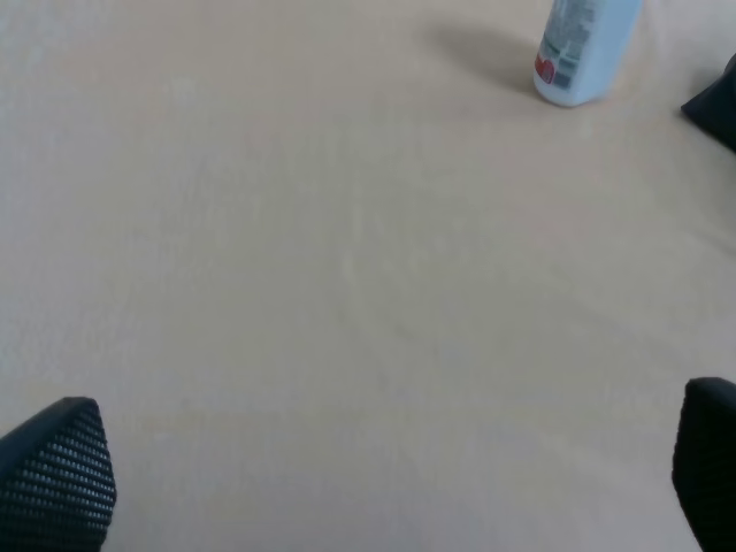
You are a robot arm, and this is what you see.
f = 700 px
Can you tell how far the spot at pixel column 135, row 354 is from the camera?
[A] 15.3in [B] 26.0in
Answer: A
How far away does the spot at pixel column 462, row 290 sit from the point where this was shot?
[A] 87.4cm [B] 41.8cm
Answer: B
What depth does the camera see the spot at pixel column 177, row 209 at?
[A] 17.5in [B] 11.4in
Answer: A
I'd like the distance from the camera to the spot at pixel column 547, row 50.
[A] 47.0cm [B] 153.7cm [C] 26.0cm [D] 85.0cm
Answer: A
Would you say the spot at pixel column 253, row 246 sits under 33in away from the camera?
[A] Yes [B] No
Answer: A
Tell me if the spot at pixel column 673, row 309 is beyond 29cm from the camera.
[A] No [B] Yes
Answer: B
